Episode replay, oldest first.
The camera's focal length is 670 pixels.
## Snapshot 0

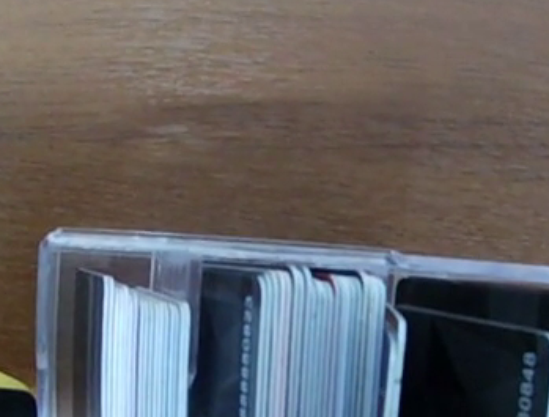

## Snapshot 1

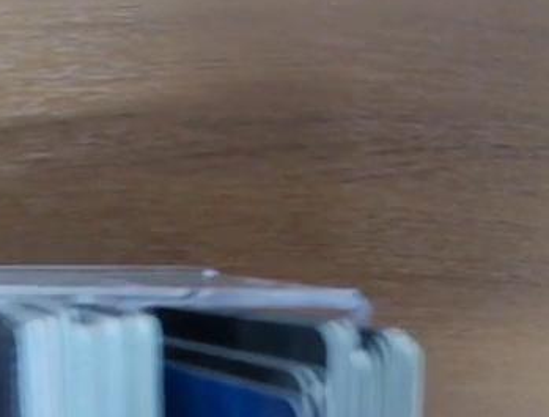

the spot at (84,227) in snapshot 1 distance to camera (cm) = 16.0
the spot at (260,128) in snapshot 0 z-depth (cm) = 17.5
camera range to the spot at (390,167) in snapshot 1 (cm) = 16.8
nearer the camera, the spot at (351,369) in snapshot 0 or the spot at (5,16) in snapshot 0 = spot at (351,369) in snapshot 0
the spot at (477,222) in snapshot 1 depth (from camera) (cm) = 16.9
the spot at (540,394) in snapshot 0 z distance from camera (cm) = 9.2
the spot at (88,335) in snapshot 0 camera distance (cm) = 12.5
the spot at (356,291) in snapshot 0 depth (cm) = 10.6
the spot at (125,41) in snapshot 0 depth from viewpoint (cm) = 17.9
